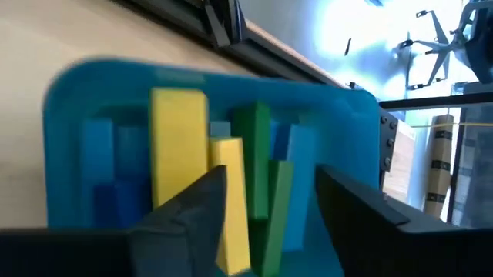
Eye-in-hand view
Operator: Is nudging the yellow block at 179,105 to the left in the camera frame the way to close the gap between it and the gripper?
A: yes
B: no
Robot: B
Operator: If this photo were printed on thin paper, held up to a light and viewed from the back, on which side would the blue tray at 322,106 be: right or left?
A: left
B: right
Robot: A
